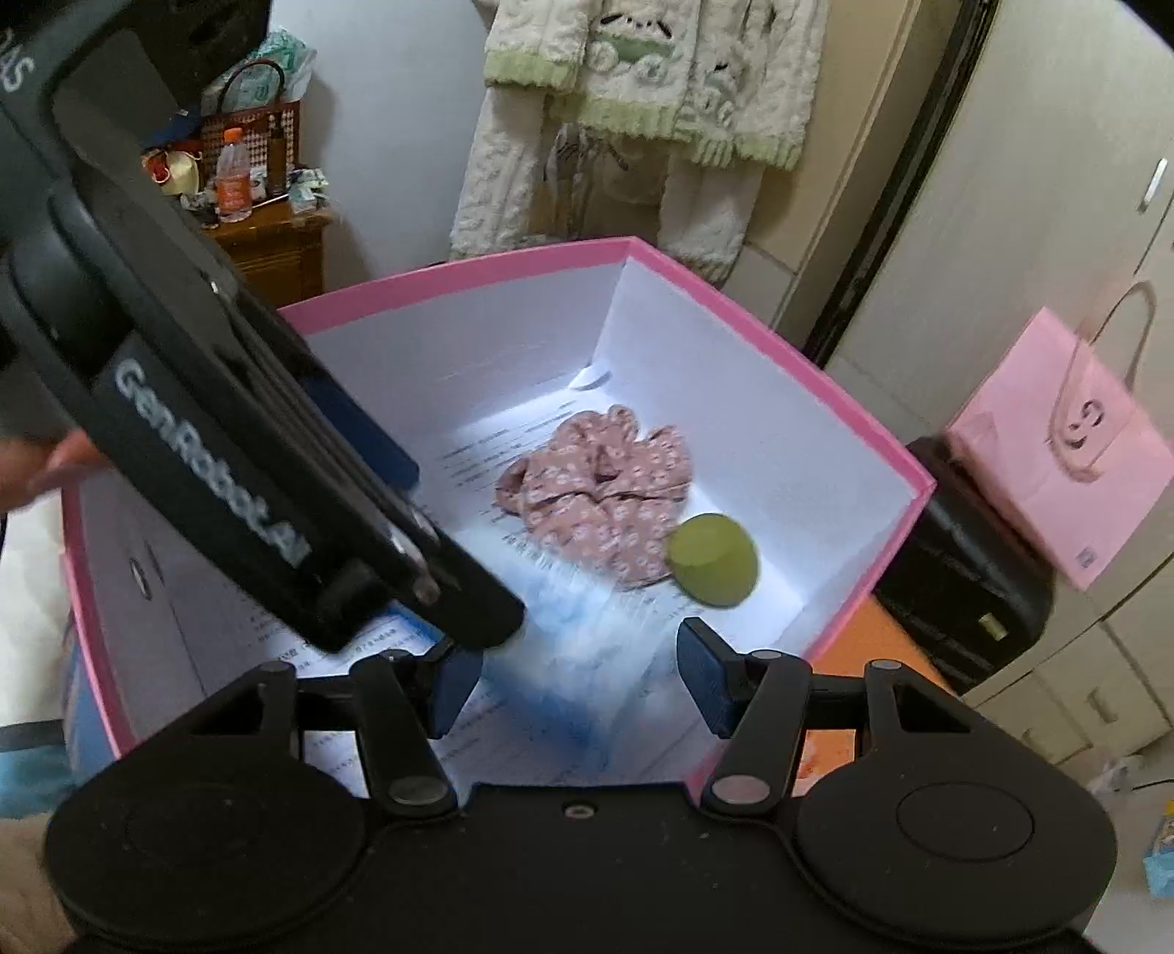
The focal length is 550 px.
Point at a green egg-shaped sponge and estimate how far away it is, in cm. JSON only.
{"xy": [711, 551], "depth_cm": 24.8}
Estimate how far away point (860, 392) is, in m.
0.84
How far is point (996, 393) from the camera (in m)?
0.56
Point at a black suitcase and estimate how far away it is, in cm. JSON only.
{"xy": [963, 584], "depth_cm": 60.4}
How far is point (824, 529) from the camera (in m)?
0.26
